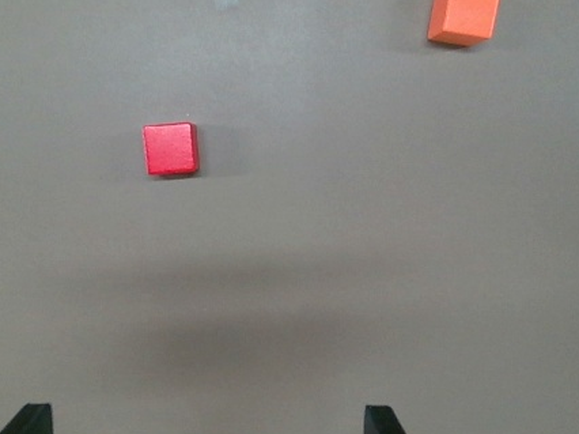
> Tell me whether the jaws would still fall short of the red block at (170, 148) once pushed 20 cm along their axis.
Yes.
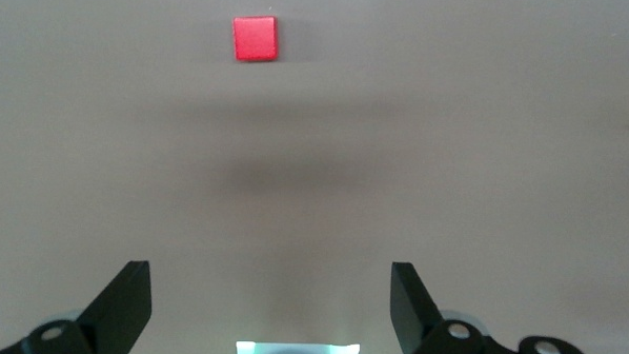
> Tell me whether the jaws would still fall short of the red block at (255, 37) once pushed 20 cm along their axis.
Yes.
